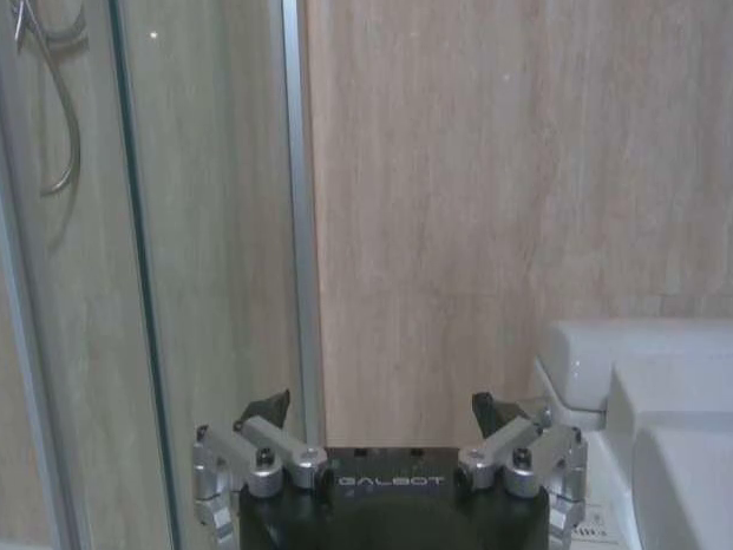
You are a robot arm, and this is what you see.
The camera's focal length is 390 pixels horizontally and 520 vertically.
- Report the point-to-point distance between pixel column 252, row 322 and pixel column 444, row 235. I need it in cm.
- 32.7 centimeters
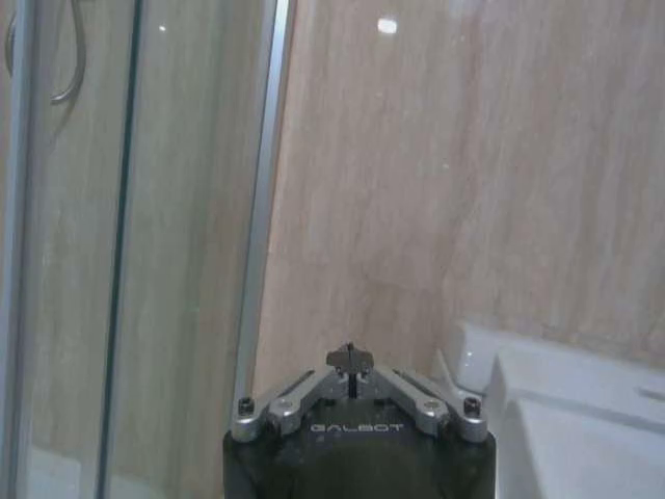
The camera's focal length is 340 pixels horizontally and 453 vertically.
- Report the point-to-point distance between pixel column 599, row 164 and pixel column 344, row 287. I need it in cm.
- 50.9 centimeters
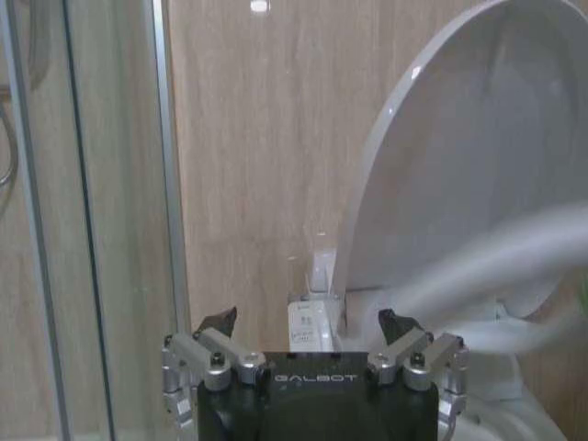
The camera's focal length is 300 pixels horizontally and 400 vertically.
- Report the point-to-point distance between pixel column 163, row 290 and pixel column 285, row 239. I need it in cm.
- 36.2 centimeters
